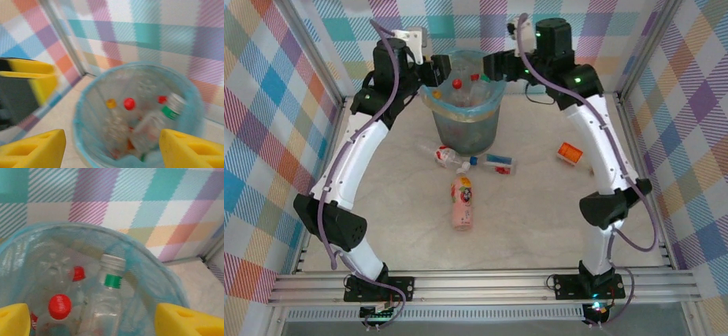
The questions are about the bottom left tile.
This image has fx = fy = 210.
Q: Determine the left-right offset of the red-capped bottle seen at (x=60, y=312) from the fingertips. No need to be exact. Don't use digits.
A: Left by thirty-nine millimetres.
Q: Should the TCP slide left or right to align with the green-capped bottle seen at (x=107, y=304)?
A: Right.
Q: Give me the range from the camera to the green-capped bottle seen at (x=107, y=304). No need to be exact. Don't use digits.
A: Three hundred eighteen millimetres.
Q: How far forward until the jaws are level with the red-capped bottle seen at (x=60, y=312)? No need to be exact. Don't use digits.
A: One hundred thirty millimetres.
